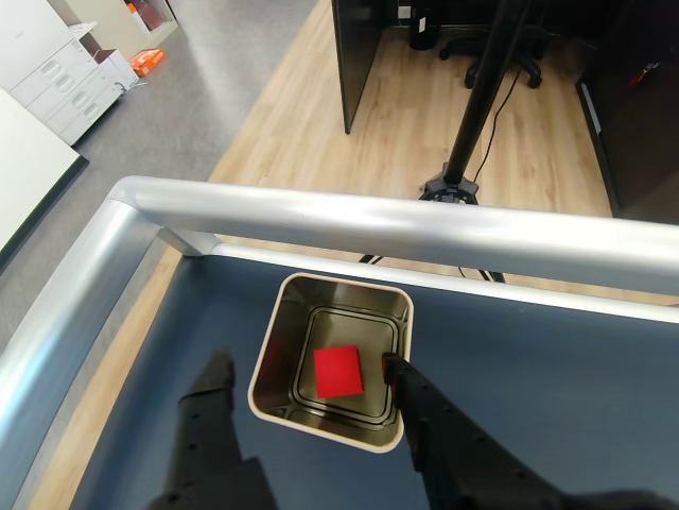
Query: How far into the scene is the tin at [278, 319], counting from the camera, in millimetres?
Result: I'd estimate 149 mm.
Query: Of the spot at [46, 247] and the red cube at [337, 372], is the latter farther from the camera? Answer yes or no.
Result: no
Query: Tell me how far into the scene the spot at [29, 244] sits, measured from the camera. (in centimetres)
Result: 115.2 cm, roughly.
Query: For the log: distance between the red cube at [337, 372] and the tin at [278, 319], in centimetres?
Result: Straight line: 5.9 cm.
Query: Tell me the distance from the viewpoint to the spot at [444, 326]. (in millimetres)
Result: I'd say 193 mm.
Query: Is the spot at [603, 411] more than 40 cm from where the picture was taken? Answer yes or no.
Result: no
